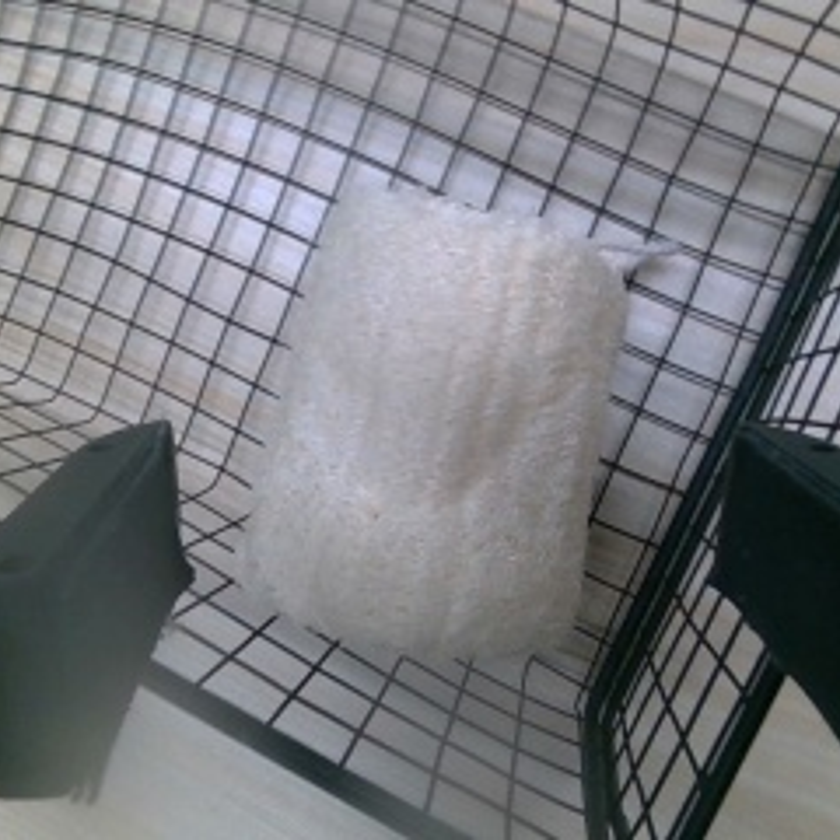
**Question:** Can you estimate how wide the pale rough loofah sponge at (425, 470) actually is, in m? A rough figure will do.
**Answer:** Around 0.06 meters across.

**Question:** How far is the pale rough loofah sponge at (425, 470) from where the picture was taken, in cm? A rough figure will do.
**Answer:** About 12 centimeters.

